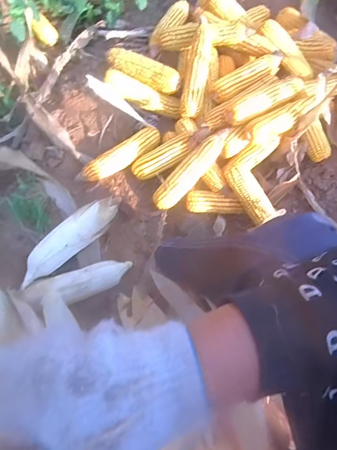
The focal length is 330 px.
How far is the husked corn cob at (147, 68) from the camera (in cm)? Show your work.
Opposite edges: (106, 53), (179, 86)
True span ≈ 19.7 cm
Span in the image = √((179 - 106)² + (86 - 53)²) = 80 px
Depth = focal length · true span / span in the image = 330 · 19.7 / 80 = 81.3 cm
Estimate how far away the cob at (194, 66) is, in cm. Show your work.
Opposite edges: (206, 17), (188, 117)
True span ≈ 24.5 cm
Span in the image = √((206 - 188)² + (117 - 17)²) = 102 px
Depth = focal length · true span / span in the image = 330 · 24.5 / 102 = 79.3 cm
